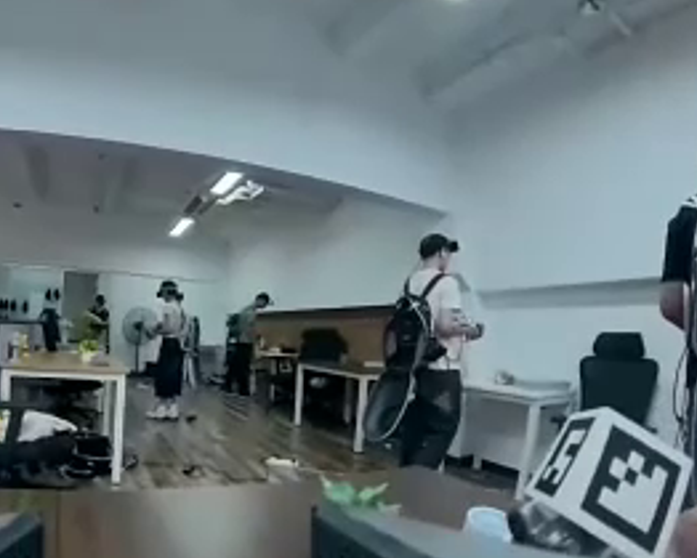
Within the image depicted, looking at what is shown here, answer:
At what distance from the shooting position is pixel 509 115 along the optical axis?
3.452 metres

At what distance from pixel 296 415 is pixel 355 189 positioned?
107.88 inches

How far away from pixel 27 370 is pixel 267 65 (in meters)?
2.665

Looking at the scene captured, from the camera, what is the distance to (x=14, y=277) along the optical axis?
3699 millimetres

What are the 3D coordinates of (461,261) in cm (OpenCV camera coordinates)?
(99.6, -15.5, 377.0)

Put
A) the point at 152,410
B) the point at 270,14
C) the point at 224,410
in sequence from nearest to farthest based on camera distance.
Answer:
1. the point at 270,14
2. the point at 152,410
3. the point at 224,410

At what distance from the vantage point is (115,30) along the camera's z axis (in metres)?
2.140

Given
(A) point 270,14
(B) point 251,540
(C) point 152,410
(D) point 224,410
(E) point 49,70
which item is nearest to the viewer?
(B) point 251,540

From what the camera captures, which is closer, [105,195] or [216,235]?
[105,195]

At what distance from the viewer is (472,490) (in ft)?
2.468

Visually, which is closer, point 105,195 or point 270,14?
point 270,14

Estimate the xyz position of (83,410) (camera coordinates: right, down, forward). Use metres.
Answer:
(-2.543, 1.329, 3.237)

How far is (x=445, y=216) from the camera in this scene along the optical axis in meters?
3.859

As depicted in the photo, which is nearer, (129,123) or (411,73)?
(129,123)

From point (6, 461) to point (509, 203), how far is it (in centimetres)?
378.7

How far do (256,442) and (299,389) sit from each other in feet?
3.714

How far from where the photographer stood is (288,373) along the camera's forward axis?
18.221 ft

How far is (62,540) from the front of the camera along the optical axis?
1.061ft

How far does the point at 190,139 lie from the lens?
94.01 inches

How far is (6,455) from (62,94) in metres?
2.113

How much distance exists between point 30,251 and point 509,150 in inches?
200.09

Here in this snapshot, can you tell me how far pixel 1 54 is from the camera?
168.2 centimetres

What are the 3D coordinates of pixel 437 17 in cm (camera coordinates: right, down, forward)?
(77.6, -191.6, 293.4)
